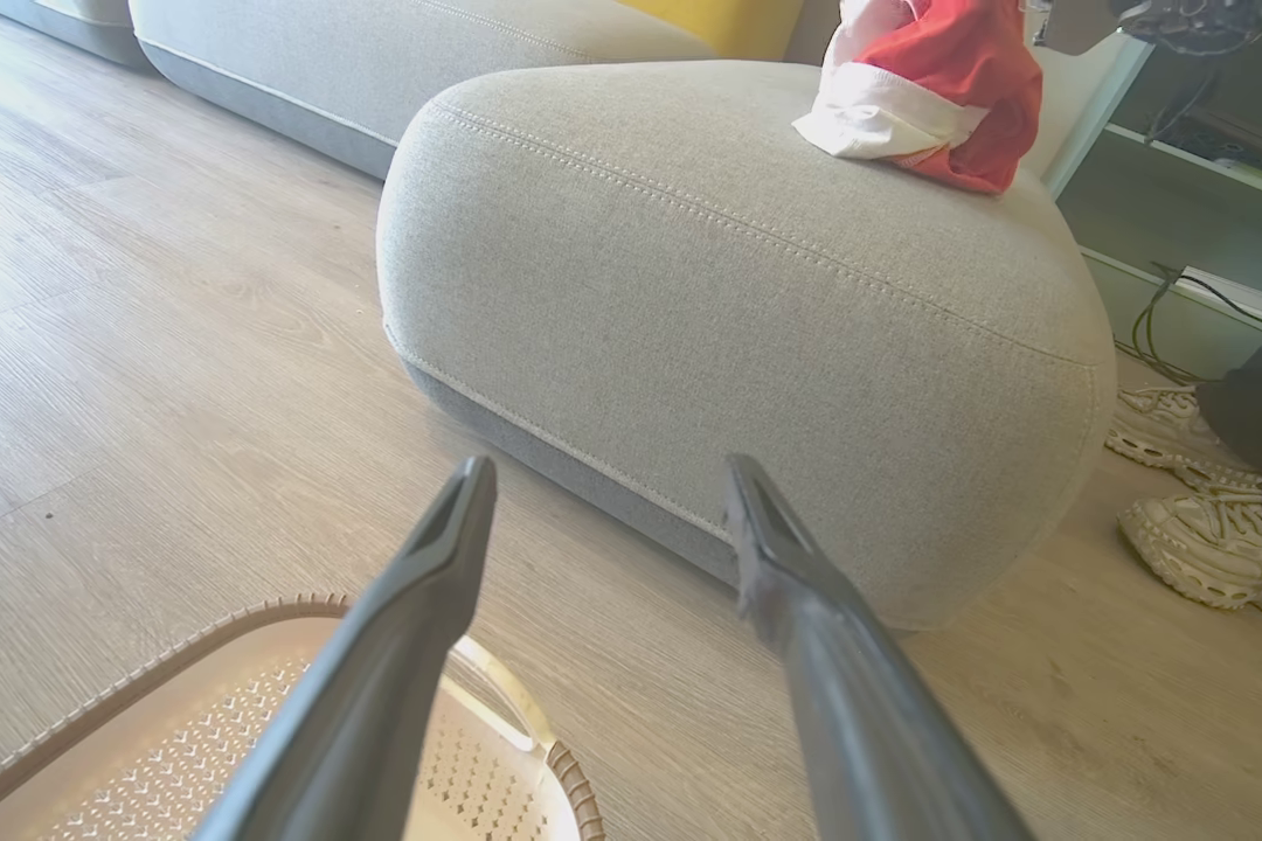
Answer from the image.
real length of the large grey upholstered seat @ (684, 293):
0.535 metres
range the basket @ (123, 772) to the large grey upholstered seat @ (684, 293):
0.393 metres
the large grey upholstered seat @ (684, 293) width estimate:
0.335 metres
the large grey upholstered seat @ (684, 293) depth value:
0.381 metres
